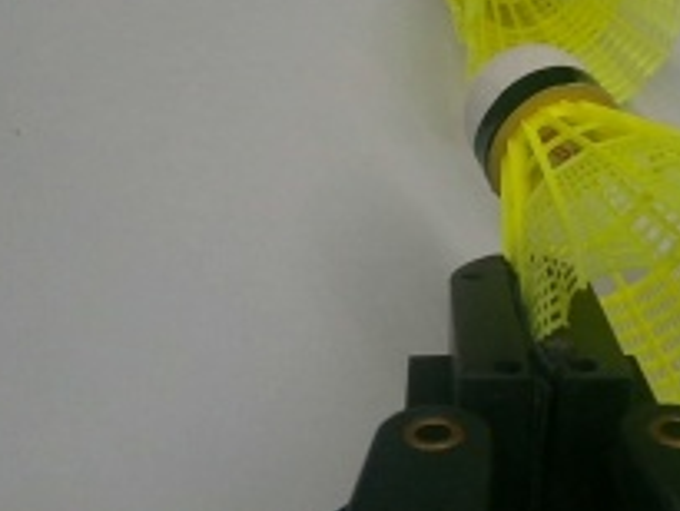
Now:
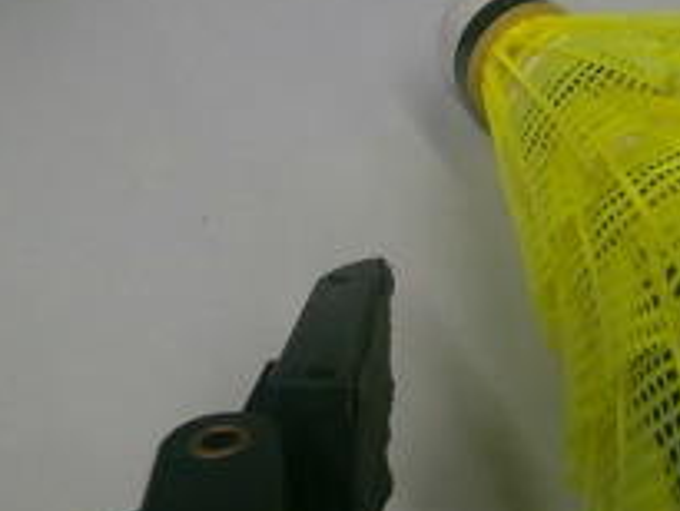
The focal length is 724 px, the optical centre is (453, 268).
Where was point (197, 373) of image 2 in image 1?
[260, 40]
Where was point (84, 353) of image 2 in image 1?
[193, 32]
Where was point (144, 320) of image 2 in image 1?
[226, 18]
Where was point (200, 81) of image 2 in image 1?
out of view
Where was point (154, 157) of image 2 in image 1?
out of view
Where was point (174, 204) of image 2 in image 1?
out of view
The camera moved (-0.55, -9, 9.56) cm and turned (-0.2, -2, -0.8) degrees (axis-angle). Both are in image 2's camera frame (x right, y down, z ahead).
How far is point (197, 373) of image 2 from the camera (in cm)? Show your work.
Match in image 1: (260, 40)
Lens distortion: small
Without the rotation = (260, 40) rotated by (0.2, 2, 0.8) degrees = (290, 37)
Disparity in y = 37 - 373 = -336 px
Pixels from centre = 37 - 268 = -231 px
Depth = (focal length × move down - pixels from centre × move ahead) / disparity = (724 × (-9) - (-231) × 9.56) / (-336) = (-6516 - (-2208.36)) / (-336) = -4307.64 / (-336) = 12.8 cm
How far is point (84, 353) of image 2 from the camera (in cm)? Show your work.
Match in image 1: (193, 32)
Lens distortion: small
Without the rotation = (193, 32) rotated by (0.2, 2, 0.8) degrees = (224, 29)
Disparity in y = 29 - 353 = -324 px
Pixels from centre = 29 - 268 = -239 px
Depth = (focal length × move down - pixels from centre × move ahead) / disparity = (724 × (-9) - (-239) × 9.56) / (-324) = (-6516 - (-2284.84)) / (-324) = -4231.16 / (-324) = 13.1 cm
